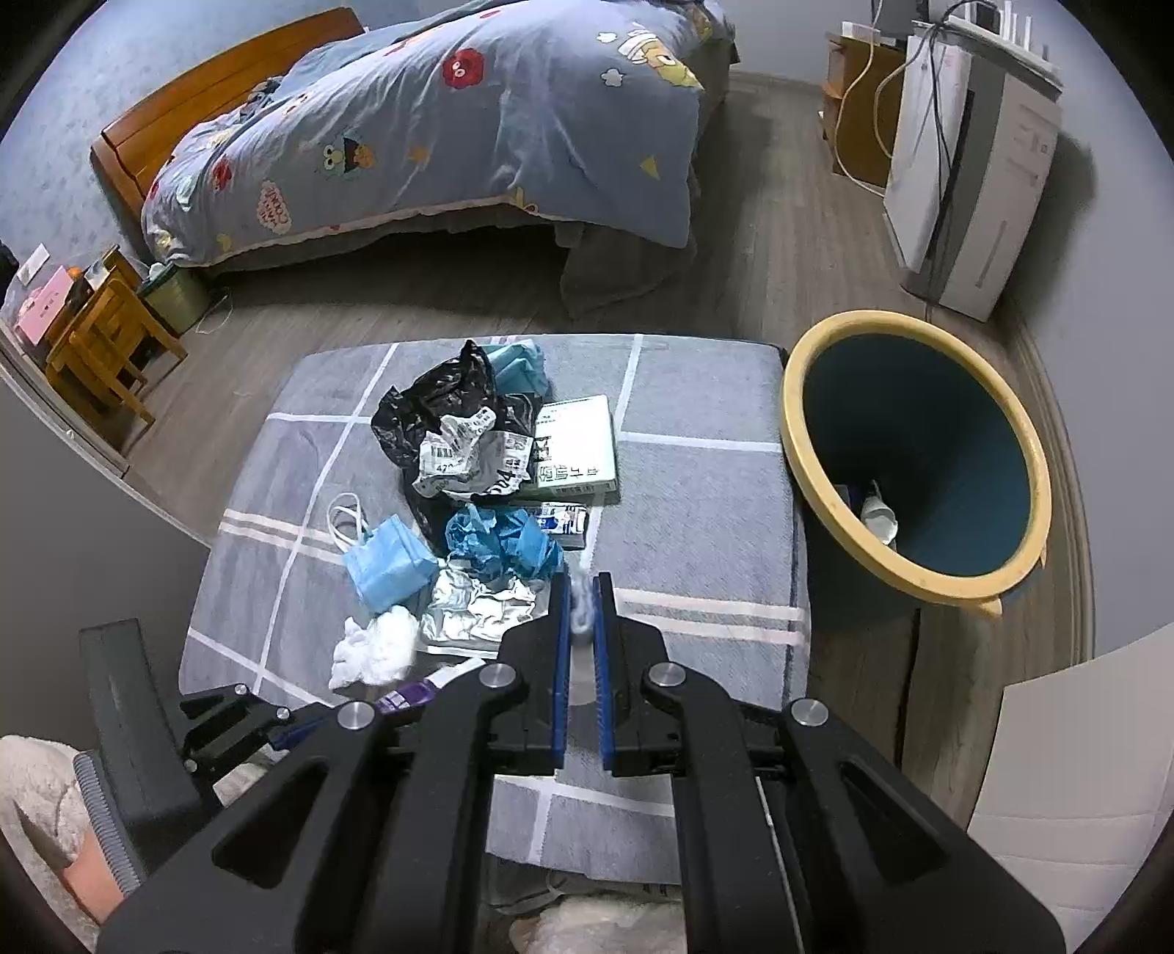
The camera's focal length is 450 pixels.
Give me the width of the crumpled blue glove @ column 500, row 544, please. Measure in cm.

~4.6 cm

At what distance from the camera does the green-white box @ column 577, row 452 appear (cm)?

~31.2 cm

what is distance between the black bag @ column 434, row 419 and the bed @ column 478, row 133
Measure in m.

~0.535 m

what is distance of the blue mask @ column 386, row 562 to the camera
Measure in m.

~0.275 m

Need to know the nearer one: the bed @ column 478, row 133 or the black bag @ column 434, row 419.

the black bag

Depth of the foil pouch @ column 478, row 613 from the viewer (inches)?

~10.7 in

